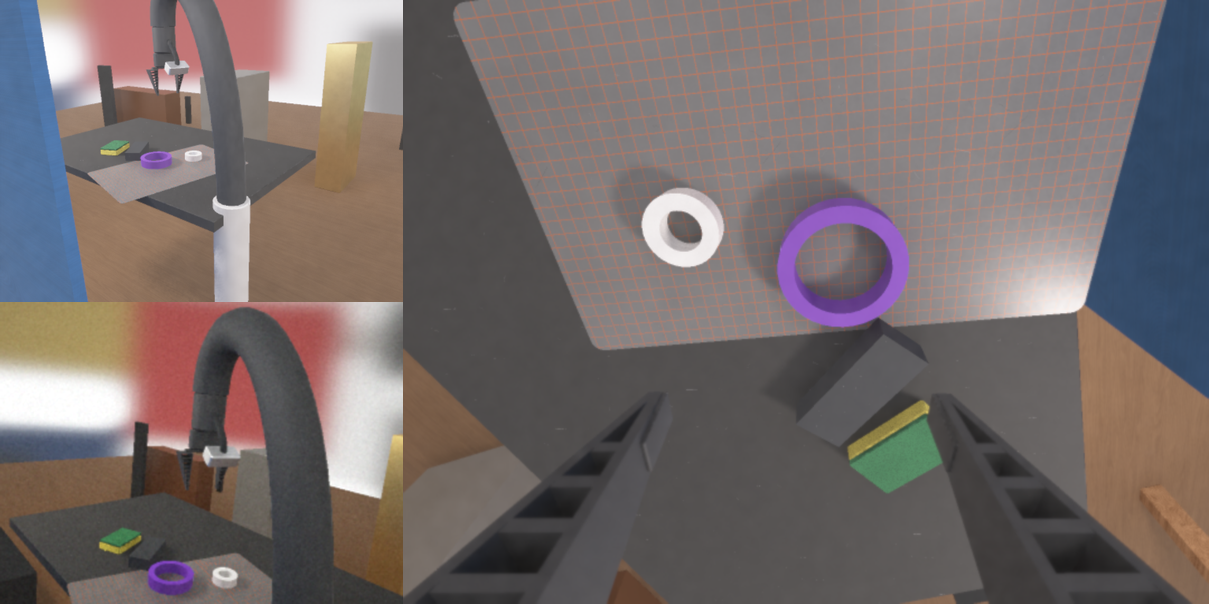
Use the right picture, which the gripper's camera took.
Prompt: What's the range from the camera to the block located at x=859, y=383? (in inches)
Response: The depth is 13.7 inches.

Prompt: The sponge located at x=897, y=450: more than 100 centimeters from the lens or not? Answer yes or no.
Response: No

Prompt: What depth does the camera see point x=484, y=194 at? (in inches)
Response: The depth is 11.7 inches.

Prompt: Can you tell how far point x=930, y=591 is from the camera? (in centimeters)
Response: The camera is 56.6 centimeters from point x=930, y=591.

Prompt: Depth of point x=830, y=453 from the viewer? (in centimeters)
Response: 43.1 centimeters or so.

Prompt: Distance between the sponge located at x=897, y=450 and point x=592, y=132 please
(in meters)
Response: My estimate is 0.381 meters.

